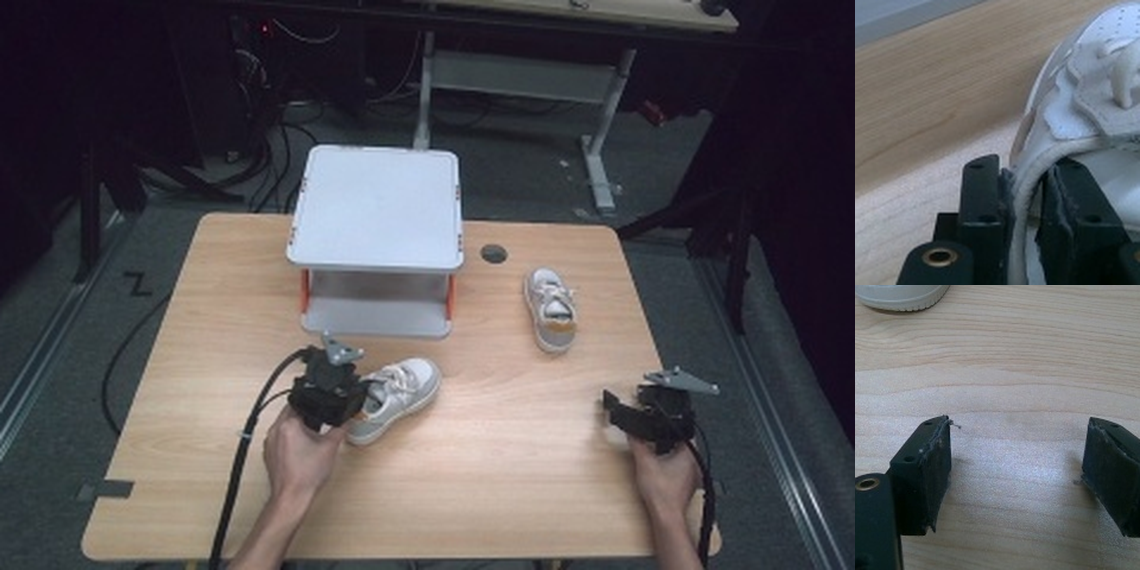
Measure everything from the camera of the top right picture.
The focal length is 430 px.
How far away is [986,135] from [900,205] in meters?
0.049

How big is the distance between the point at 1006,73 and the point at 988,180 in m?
0.118

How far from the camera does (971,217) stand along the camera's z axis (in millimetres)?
80

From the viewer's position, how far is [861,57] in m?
0.205

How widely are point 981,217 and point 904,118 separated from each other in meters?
0.120

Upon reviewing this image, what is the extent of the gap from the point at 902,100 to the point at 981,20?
0.061 metres

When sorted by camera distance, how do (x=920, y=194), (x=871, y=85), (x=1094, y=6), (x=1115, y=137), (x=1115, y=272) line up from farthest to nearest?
1. (x=1094, y=6)
2. (x=871, y=85)
3. (x=920, y=194)
4. (x=1115, y=137)
5. (x=1115, y=272)

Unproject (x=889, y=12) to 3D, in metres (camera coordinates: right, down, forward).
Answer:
(-0.053, -0.063, 0.206)

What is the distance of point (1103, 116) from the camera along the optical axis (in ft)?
0.327

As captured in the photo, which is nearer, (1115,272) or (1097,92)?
(1115,272)

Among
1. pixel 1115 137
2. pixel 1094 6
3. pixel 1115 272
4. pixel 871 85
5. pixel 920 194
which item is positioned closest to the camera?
pixel 1115 272

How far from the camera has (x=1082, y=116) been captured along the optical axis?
10.5cm

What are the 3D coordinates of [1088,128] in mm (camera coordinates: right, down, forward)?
(21, -3, 100)

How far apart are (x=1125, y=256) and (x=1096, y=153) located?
0.038 m

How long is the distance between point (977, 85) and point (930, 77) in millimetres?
23

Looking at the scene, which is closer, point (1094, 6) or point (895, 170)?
point (895, 170)

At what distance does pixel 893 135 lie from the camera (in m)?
0.187

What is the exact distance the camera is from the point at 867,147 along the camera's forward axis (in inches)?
7.23

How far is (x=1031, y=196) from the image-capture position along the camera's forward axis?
4.02 inches

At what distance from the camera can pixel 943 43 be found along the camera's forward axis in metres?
0.212

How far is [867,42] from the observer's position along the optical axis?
20.9 centimetres

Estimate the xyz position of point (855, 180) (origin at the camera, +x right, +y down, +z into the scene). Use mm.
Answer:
(-60, 16, 176)

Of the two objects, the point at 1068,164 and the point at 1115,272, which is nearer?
the point at 1115,272
